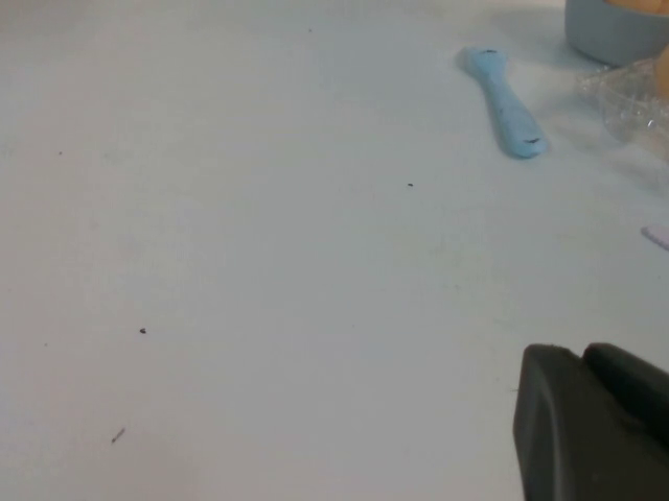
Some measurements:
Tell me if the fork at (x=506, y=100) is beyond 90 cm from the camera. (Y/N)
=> N
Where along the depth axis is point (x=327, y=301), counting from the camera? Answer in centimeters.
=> 30.3
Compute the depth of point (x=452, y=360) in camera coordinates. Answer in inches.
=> 10.8
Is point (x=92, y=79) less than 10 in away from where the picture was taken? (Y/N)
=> N
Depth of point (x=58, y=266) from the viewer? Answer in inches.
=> 12.7
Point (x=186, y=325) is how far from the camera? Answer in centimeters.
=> 29.3
